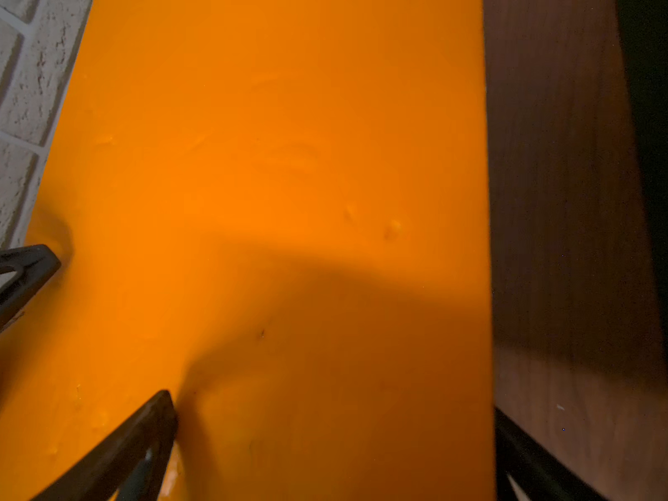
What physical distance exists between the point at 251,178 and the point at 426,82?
0.181 feet

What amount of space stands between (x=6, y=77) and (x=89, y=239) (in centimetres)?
37.8

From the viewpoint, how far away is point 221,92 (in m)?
0.098

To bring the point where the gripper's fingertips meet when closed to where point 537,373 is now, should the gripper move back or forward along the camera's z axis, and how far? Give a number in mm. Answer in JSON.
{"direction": "forward", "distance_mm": 58}

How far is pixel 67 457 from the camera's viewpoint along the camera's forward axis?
0.102 meters

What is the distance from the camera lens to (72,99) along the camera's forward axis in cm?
14.0

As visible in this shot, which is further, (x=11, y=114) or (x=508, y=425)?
(x=11, y=114)

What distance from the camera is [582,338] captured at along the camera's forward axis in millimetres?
150

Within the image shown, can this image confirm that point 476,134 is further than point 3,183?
No

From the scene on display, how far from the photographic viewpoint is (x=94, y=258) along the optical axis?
4.59 inches

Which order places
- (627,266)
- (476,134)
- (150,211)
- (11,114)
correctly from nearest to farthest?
(476,134) → (150,211) → (627,266) → (11,114)

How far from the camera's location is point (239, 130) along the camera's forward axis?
92mm

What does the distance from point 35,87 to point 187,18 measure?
0.387m

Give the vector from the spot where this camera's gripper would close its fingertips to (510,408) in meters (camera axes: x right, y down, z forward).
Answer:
(0.098, 0.028, 0.059)

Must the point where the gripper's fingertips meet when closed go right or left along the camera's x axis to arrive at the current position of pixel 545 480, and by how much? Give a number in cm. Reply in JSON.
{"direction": "right", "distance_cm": 5.2}

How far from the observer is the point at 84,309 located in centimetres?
11.4

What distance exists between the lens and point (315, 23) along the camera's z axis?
0.086 meters

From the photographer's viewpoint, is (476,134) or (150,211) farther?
(150,211)

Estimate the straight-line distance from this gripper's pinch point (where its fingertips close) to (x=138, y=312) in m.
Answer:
0.073

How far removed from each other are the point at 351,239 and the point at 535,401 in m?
0.147

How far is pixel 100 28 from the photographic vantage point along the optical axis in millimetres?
137

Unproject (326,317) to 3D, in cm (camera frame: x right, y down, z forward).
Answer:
(-0.2, 1.7, 7.5)

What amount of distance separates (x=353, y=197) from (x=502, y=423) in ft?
0.230

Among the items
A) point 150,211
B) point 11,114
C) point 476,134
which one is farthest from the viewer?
point 11,114

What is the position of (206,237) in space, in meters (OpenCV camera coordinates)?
(-0.043, -0.004, 0.092)

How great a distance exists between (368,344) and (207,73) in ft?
0.345

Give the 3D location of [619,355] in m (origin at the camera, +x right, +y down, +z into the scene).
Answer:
(0.137, 0.047, 0.143)
